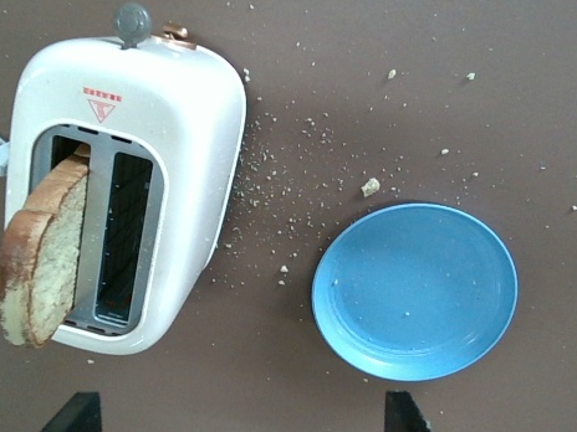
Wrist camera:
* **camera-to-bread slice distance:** 0.262 metres
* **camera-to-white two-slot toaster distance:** 0.286 metres
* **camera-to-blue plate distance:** 0.484 metres
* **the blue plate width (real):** 0.195 metres
